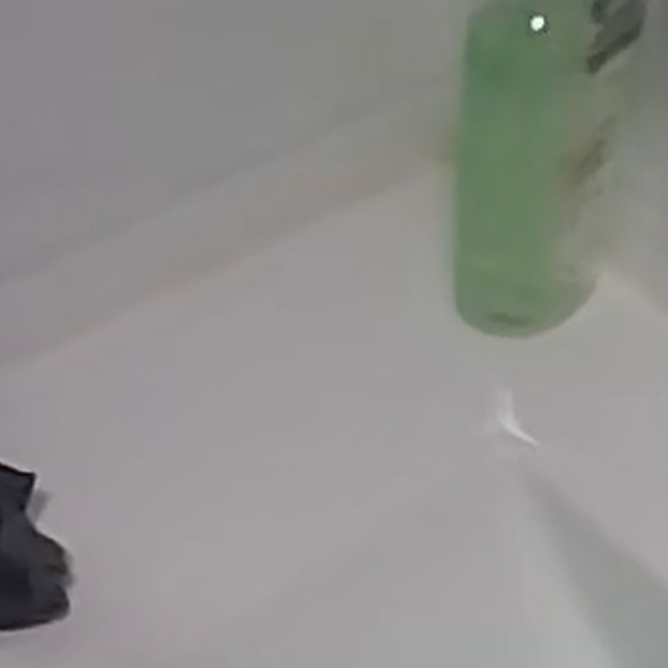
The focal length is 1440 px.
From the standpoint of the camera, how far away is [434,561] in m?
0.70

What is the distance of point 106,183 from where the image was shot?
2.500ft

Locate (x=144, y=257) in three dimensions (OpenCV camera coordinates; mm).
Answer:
(-99, -40, 778)

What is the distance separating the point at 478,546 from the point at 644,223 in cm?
20.0

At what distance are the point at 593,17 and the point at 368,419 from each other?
0.24 meters

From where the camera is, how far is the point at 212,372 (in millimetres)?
771

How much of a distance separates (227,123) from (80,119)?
0.283 ft

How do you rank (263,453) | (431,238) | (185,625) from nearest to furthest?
(185,625)
(263,453)
(431,238)

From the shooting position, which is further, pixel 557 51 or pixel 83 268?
pixel 83 268

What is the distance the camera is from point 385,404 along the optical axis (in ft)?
2.50

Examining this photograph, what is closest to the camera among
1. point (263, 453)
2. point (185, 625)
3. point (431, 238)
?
point (185, 625)

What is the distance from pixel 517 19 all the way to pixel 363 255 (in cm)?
17.9

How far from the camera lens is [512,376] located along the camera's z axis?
2.578ft

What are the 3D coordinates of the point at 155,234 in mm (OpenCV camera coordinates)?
(-94, -52, 778)

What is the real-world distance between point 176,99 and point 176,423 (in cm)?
16.9

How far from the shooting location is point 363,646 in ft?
2.18

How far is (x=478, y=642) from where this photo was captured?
66.4cm

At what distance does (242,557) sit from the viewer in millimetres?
699

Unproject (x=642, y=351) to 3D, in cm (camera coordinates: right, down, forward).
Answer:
(16.9, 1.0, 77.6)

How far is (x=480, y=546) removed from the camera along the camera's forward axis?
70.1cm

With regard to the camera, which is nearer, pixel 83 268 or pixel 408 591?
pixel 408 591

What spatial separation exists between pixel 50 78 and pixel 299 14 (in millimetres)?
148

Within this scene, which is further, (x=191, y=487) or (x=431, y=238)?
(x=431, y=238)
